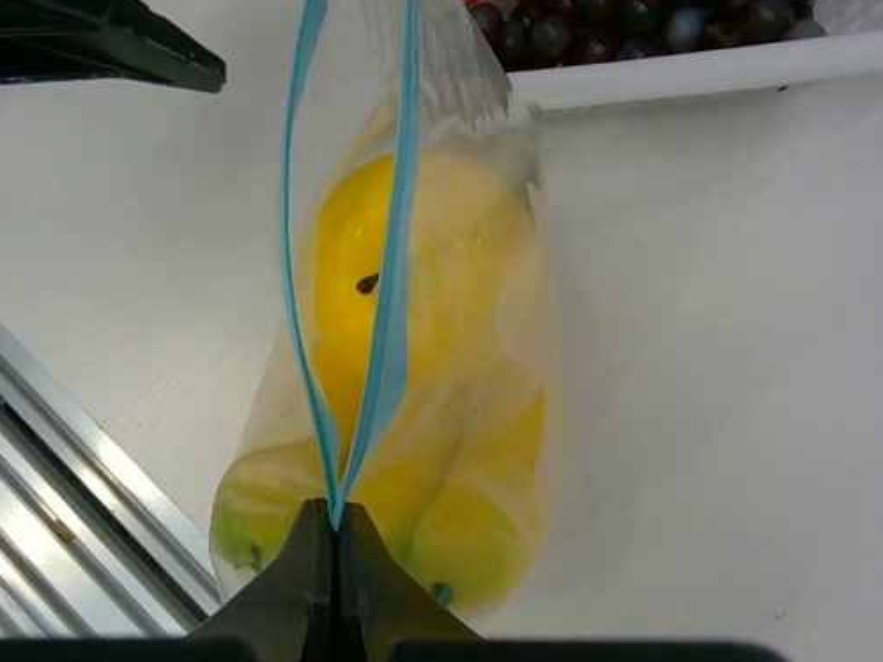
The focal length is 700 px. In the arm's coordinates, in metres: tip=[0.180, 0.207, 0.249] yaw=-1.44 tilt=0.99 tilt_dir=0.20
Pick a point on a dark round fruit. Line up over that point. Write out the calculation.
Dark round fruit: pixel (683, 32)
Spot straight below the gripper: (384, 510)
Error right in the picture: about 0.147 m
Error up in the picture: about 0.224 m
Picture right, in the arm's axes = (cos(yaw), sin(yaw)) = (cos(-1.44), sin(-1.44)) = (0.130, -0.991)
Picture up, in the arm's axes = (-sin(yaw), cos(yaw)) = (0.991, 0.130)
Move = error right * picture right + error up * picture up = 0.147 * (0.130, -0.991) + 0.224 * (0.991, 0.130) = (0.241, -0.117) m
Target = tip + move = (0.180, 0.207) + (0.241, -0.117) = (0.421, 0.090) m
Distance to move = sqrt(0.241^2 + (-0.117)^2) = 0.268 m
Lined up already (within 0.02 m)? 0.268 >= 0.02, so no
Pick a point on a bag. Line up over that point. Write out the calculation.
Bag: pixel (448, 330)
Spot straight below the gripper: (384, 510)
Error right in the picture: about 0.028 m
Error up in the picture: about 0.058 m
Picture right, in the arm's axes = (cos(yaw), sin(yaw)) = (cos(-1.44), sin(-1.44)) = (0.130, -0.991)
Picture up, in the arm's axes = (-sin(yaw), cos(yaw)) = (0.991, 0.130)
Move = error right * picture right + error up * picture up = 0.028 * (0.130, -0.991) + 0.058 * (0.991, 0.130) = (0.061, -0.020) m
Target = tip + move = (0.180, 0.207) + (0.061, -0.020) = (0.241, 0.187) m
Distance to move = sqrt(0.061^2 + (-0.020)^2) = 0.064 m
Lined up already (within 0.02 m)? 0.064 >= 0.02, so no
